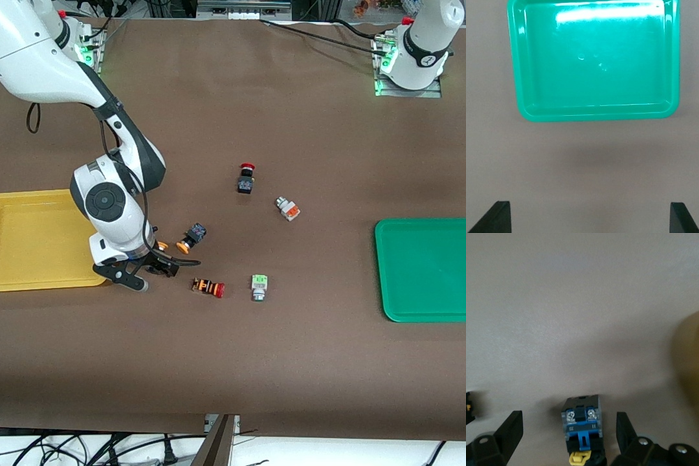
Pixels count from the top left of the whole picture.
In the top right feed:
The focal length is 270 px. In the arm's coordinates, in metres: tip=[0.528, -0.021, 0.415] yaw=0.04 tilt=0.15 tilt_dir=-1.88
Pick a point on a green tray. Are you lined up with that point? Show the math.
Green tray: at (594, 51)
Going straight down, the gripper lands at: (613, 91)
Error right in the picture ≈ -0.038 m
Error up in the picture ≈ 0.085 m
Picture right, in the arm's axes = (cos(yaw), sin(yaw)) = (cos(0.04), sin(0.04)) = (0.999, 0.040)
Picture up, in the arm's axes = (-sin(yaw), cos(yaw)) = (-0.040, 0.999)
Move = error right · picture right + error up · picture up = -0.038 · (0.999, 0.040) + 0.085 · (-0.040, 0.999) = (-0.041, 0.083) m
Target = tip + move = (0.528, -0.021) + (-0.041, 0.083) = (0.487, 0.062) m
Distance to move = √((-0.041)² + 0.083²) = 0.093 m
Lined up (within 0.02 m)? 0.093 ≥ 0.02, so no
